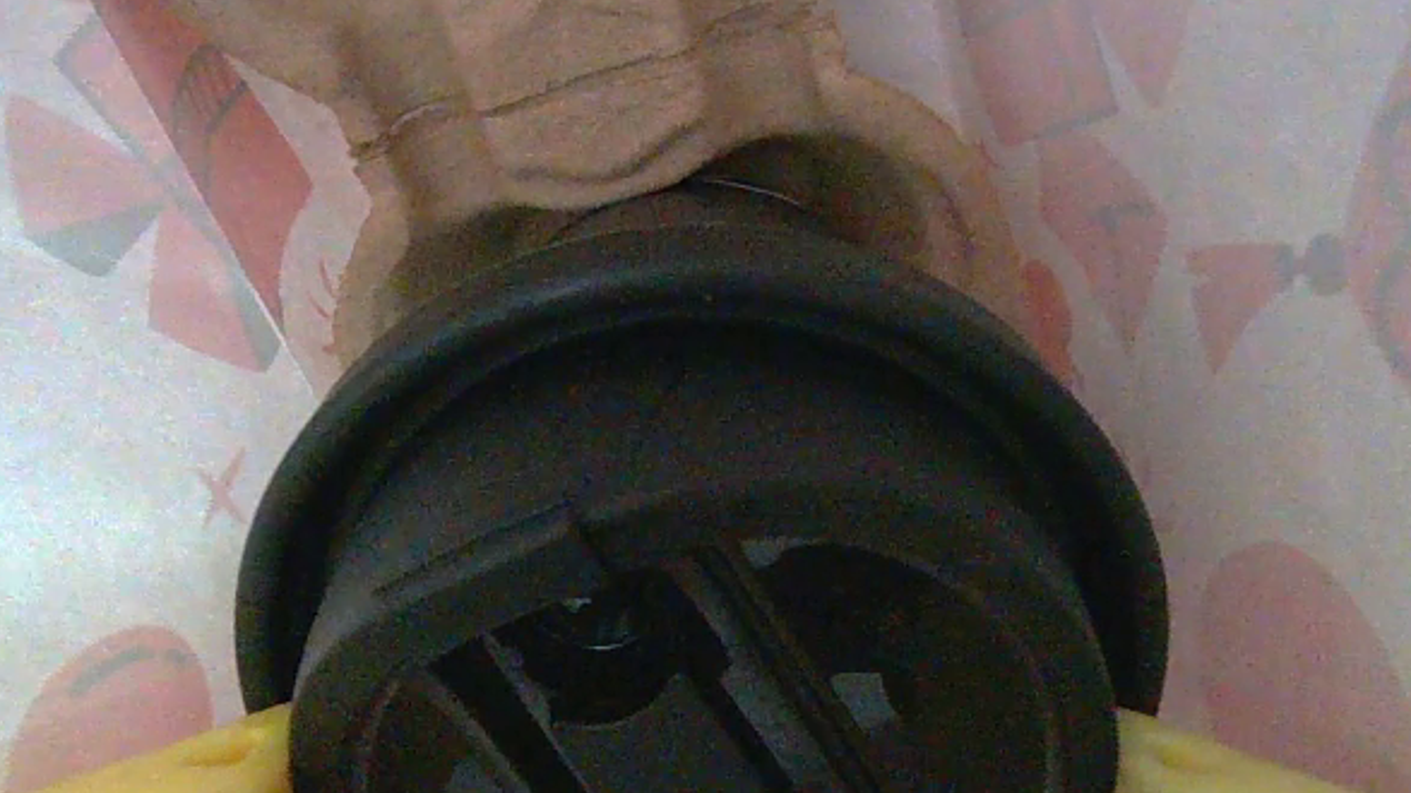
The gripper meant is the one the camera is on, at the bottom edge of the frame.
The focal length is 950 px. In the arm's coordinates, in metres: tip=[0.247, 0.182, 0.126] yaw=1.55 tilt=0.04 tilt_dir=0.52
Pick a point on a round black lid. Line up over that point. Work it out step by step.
Round black lid: pixel (700, 589)
Where the gripper would land: (706, 760)
Gap right in the picture ≈ -0.001 m
Gap up in the picture ≈ 0.029 m
Picture right, in the arm's axes = (cos(yaw), sin(yaw)) = (cos(1.55), sin(1.55)) = (0.021, 1.000)
Picture up, in the arm's axes = (-sin(yaw), cos(yaw)) = (-1.000, 0.021)
Move = gap right × picture right + gap up × picture up = -0.001 × (0.021, 1.000) + 0.029 × (-1.000, 0.021) = (-0.029, 0.000) m
New position = tip + move = (0.247, 0.182) + (-0.029, 0.000) = (0.218, 0.182) m
Distance to move = √((-0.029)² + 0.000²) = 0.029 m
Lined up already (within 0.02 m)? 0.029 ≥ 0.02, so no
